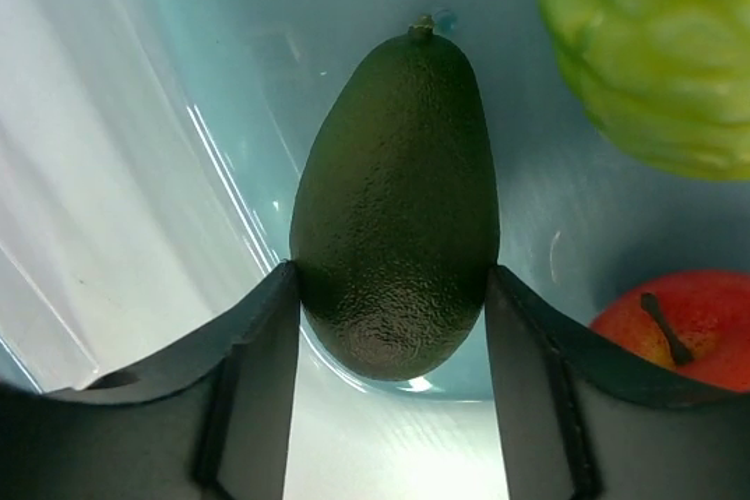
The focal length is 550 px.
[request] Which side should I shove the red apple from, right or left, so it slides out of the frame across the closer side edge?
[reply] left
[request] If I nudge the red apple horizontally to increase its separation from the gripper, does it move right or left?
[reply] right
